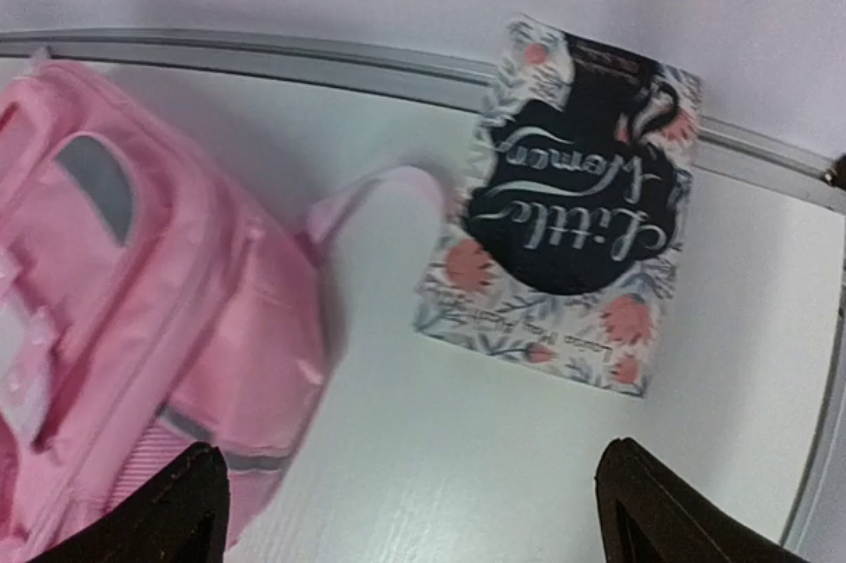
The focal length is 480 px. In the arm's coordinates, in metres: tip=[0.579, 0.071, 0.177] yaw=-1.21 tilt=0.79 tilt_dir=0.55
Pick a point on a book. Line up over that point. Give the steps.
Book: at (566, 206)
Going straight down, the gripper lands at: (478, 411)
Gap right in the picture ≈ 0.053 m
Gap up in the picture ≈ 0.107 m
Picture right, in the arm's axes = (cos(yaw), sin(yaw)) = (cos(-1.21), sin(-1.21)) = (0.353, -0.936)
Picture up, in the arm's axes = (-sin(yaw), cos(yaw)) = (0.936, 0.353)
Move = gap right · picture right + gap up · picture up = 0.053 · (0.353, -0.936) + 0.107 · (0.936, 0.353) = (0.119, -0.012) m
Goal = tip + move = (0.579, 0.071) + (0.119, -0.012) = (0.698, 0.059) m
Length of the move = √(0.119² + (-0.012)²) = 0.120 m
Lined up to begin with (within 0.02 m)? 0.120 ≥ 0.02, so no
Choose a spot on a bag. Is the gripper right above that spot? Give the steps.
Bag: at (119, 313)
Going straight down, the gripper lands at: (478, 411)
Gap right in the picture ≈ -0.168 m
Gap up in the picture ≈ 0.044 m
Picture right, in the arm's axes = (cos(yaw), sin(yaw)) = (cos(-1.21), sin(-1.21)) = (0.353, -0.936)
Picture up, in the arm's axes = (-sin(yaw), cos(yaw)) = (0.936, 0.353)
Move = gap right · picture right + gap up · picture up = -0.168 · (0.353, -0.936) + 0.044 · (0.936, 0.353) = (-0.018, 0.173) m
Goal = tip + move = (0.579, 0.071) + (-0.018, 0.173) = (0.561, 0.244) m
Length of the move = √((-0.018)² + 0.173²) = 0.174 m
Lined up (within 0.02 m)? 0.174 ≥ 0.02, so no
